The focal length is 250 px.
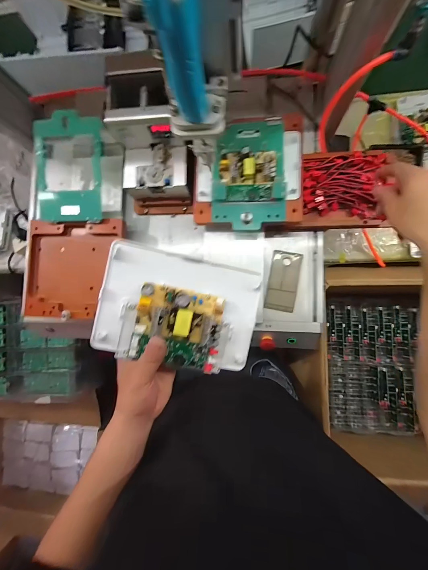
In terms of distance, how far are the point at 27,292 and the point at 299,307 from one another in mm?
558

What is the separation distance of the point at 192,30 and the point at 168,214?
1.167 ft

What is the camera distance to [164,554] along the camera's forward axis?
247 mm

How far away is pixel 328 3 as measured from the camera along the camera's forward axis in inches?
16.33

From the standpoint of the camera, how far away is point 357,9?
0.387 m

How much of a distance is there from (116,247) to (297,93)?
51.2 centimetres

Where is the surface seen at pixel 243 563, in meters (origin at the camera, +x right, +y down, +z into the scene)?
(0.031, 0.293, 0.266)

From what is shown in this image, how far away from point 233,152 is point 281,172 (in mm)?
95

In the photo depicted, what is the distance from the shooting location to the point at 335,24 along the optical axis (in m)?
0.437

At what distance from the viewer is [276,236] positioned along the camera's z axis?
52.0 cm

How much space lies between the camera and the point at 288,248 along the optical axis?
51.5cm

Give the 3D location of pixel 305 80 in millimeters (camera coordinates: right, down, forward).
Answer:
(191, -428, 528)

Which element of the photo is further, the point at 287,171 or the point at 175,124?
the point at 287,171

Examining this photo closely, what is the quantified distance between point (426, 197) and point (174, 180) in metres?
0.381

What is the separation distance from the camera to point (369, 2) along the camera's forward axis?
0.368m

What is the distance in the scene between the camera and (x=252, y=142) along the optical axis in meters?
0.464

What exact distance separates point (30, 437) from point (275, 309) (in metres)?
1.457

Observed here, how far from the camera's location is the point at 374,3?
0.365m

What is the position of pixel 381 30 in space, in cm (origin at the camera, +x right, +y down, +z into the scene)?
(21.3, -32.4, 32.2)

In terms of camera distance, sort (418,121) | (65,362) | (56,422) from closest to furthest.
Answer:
(418,121) → (65,362) → (56,422)

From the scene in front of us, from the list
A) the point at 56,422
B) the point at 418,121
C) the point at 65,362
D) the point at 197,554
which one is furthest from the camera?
the point at 56,422

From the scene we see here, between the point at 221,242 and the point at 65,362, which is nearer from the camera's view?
the point at 221,242

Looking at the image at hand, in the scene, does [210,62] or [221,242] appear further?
[221,242]
